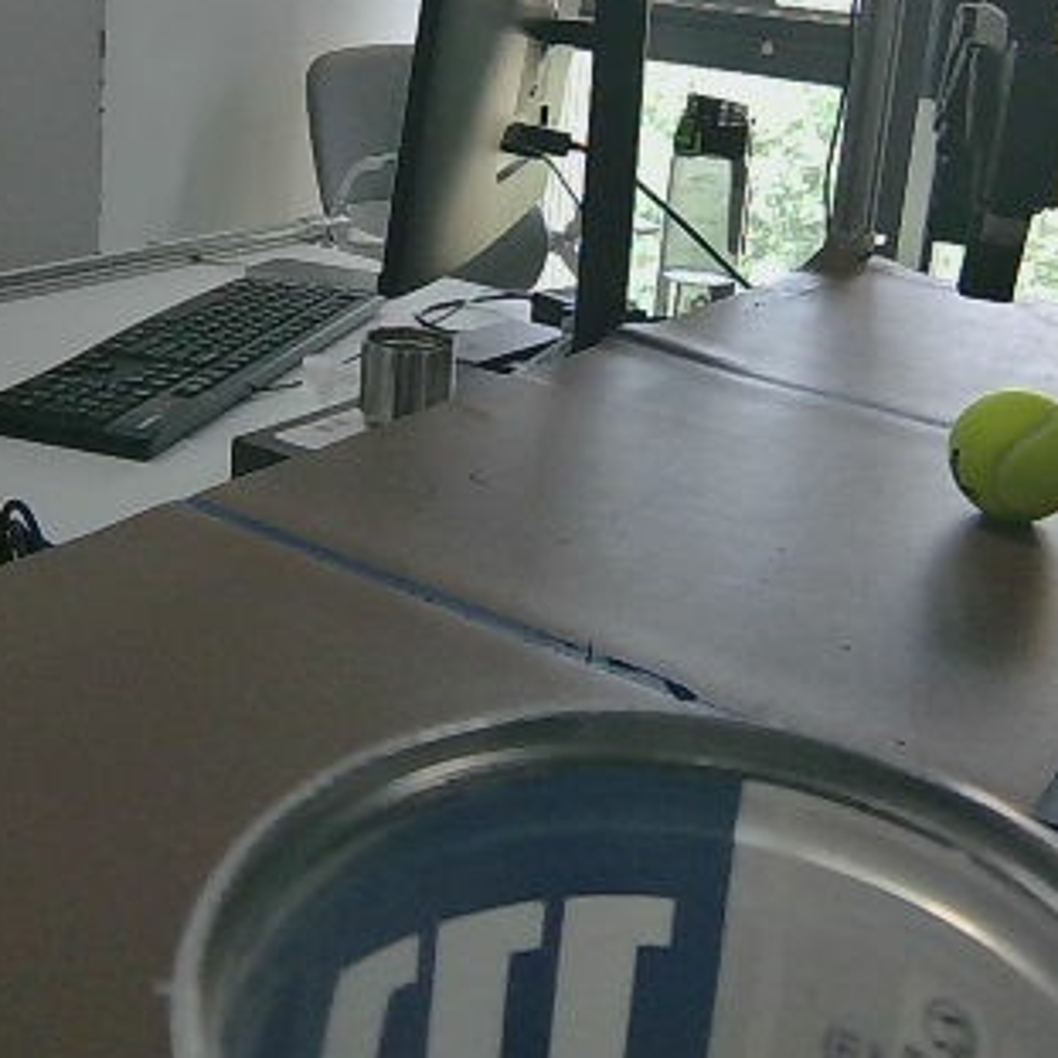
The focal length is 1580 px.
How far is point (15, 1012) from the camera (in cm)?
40.5
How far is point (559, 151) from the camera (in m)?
1.256
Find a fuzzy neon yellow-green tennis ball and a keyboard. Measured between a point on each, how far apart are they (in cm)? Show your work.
Fuzzy neon yellow-green tennis ball: pixel (1018, 454), depth ≈ 77.3 cm
Keyboard: pixel (151, 386), depth ≈ 115.0 cm
Difference across the image ≈ 51.3 cm
Depth difference = 115.0 - 77.3 = 37.7 cm
Distance = √(difference across the image² + depth difference²) = √(51.3² + 37.7²) = 63.7 cm
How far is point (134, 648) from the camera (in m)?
0.597
